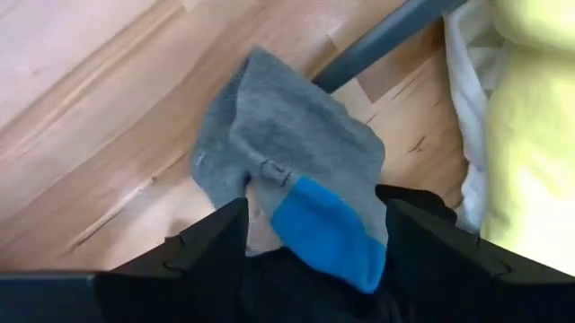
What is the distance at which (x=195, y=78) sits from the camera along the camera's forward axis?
140 millimetres

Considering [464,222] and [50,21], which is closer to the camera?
[50,21]

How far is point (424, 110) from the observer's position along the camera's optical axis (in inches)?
6.58

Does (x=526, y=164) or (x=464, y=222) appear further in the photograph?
(x=464, y=222)

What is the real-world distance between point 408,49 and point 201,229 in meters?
0.142

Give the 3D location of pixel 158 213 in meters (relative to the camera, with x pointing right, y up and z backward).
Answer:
(-0.070, -0.026, -0.154)

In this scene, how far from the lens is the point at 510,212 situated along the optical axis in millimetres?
134

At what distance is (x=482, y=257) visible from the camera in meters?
0.063

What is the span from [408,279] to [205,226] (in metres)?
0.062

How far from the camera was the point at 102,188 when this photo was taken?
14.6 cm

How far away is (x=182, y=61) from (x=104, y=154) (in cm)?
6.0

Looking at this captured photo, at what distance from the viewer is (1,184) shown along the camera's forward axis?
137mm

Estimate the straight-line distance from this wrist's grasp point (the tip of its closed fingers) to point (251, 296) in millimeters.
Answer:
70

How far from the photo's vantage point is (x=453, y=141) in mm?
174

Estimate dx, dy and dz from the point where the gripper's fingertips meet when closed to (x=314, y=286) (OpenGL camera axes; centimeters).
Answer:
(0.3, -4.4, -4.0)

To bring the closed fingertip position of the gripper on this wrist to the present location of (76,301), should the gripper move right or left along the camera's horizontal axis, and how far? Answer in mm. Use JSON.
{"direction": "left", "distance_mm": 36}

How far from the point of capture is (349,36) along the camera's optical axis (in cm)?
15.1

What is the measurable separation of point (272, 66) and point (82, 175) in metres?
0.108

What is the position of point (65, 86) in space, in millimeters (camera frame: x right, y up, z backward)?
(-102, 35, -131)

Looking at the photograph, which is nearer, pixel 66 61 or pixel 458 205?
pixel 66 61

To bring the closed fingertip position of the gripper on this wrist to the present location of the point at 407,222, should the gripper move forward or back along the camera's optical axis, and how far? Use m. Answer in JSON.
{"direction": "back", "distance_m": 0.023}

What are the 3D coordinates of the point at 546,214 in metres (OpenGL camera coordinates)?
(0.115, -0.023, -0.128)

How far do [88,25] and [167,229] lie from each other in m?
0.104

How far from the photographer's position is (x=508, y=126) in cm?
12.7

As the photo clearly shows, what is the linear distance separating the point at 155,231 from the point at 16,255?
2.65 inches
